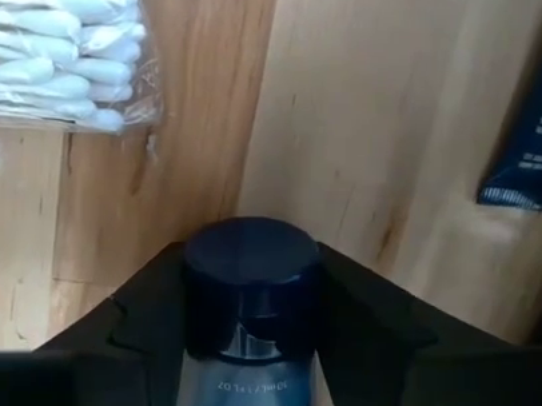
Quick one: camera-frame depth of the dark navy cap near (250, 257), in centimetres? ~8.7 centimetres.
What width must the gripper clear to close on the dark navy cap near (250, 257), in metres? ~0.026 metres.
